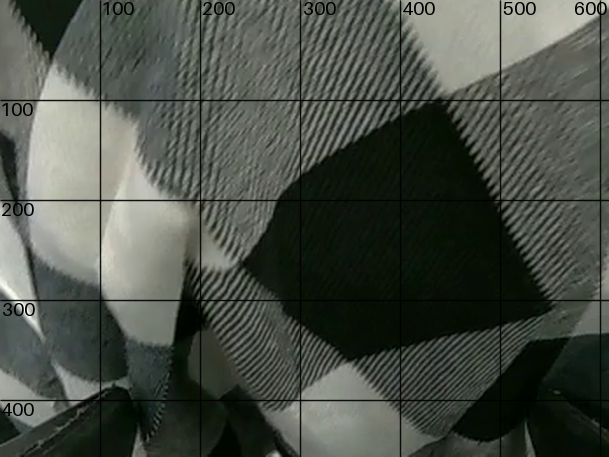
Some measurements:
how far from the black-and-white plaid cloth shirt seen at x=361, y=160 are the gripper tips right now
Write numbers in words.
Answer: Seven centimetres.
